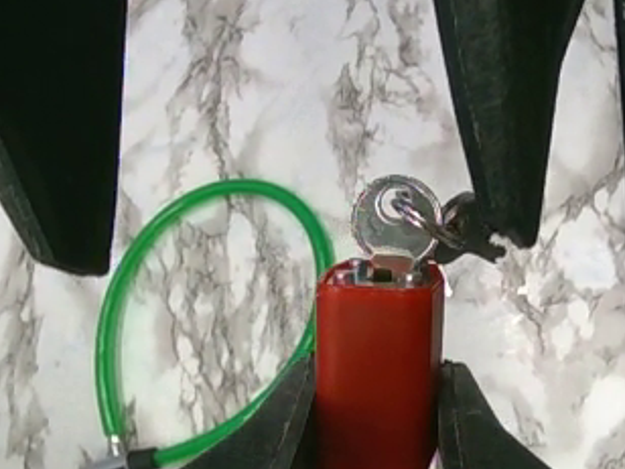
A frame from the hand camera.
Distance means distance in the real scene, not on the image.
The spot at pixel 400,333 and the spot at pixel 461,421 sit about 0.015 m from each other.
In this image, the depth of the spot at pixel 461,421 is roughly 0.108 m.
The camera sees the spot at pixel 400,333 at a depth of 0.112 m.
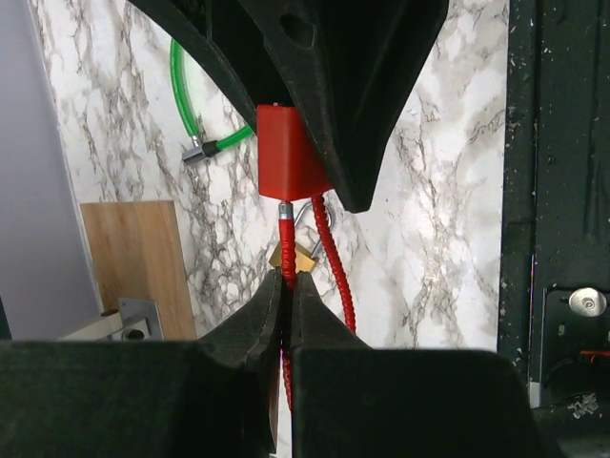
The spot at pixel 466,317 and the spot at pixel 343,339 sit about 0.384 m from each other.
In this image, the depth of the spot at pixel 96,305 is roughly 0.746 m.
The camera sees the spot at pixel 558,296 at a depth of 0.369 m.
